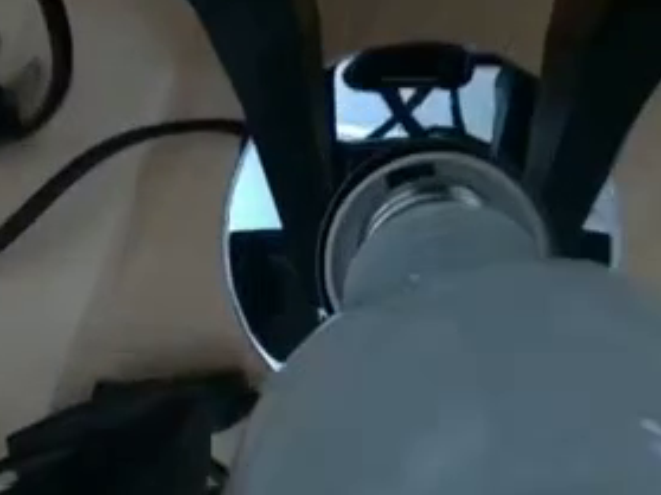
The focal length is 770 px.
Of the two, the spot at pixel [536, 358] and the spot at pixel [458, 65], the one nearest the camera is the spot at pixel [536, 358].
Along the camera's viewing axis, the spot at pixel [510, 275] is 3.0 in out.
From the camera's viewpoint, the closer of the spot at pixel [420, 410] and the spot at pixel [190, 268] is the spot at pixel [420, 410].
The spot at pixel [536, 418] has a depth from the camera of 2.5 in.
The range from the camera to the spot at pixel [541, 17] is 8.0 in.
